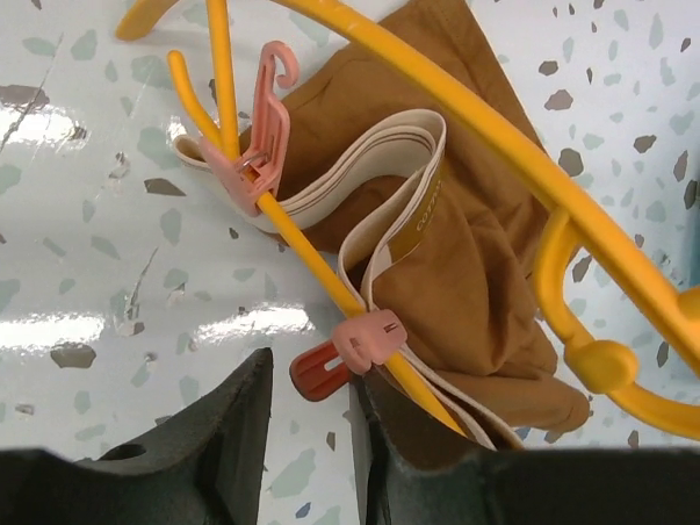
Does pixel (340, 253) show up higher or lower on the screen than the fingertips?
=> In the picture, pixel (340, 253) appears higher than the fingertips.
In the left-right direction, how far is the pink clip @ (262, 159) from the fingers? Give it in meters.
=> I'd say 0.016 meters to the left.
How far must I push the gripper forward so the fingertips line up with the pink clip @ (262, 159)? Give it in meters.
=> 0.051 meters.
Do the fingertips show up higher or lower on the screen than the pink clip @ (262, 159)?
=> The fingertips are lower in the photo.
